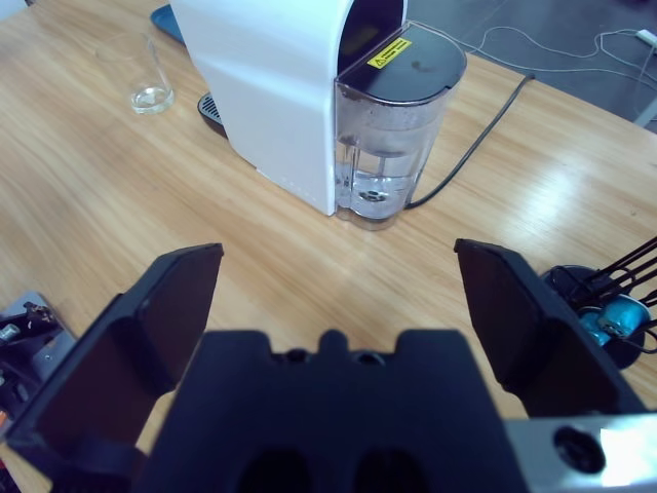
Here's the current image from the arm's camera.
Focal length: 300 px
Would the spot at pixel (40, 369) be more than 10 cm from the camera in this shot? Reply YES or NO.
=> YES
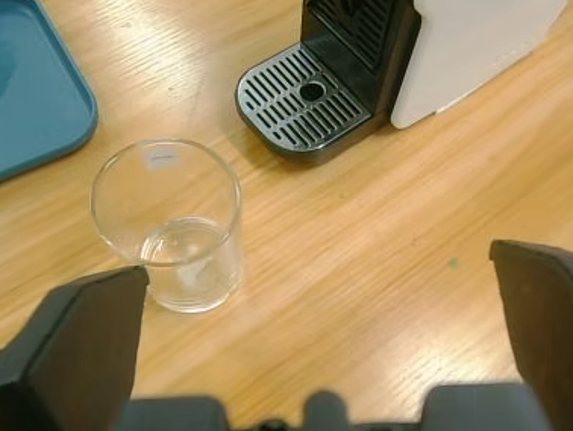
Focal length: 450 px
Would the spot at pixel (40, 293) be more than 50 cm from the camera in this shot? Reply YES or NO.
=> NO
